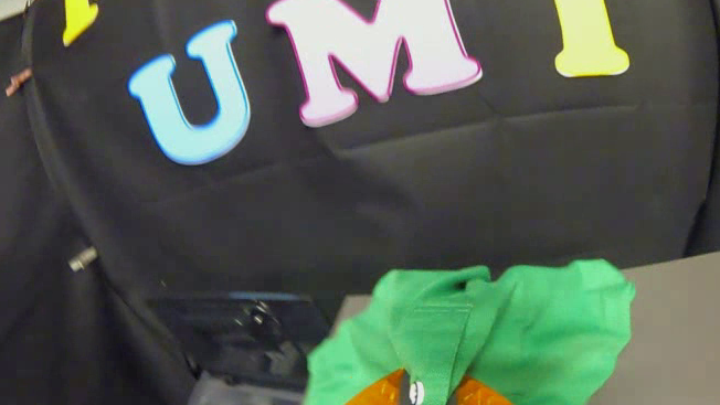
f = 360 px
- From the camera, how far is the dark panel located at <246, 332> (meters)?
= 0.467
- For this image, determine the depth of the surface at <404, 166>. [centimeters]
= 72.2
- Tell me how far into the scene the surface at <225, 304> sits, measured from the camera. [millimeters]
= 465
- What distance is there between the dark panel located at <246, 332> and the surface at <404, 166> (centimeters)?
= 46.3
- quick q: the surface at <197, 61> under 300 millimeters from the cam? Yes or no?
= no
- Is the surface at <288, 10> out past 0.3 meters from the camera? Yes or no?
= yes
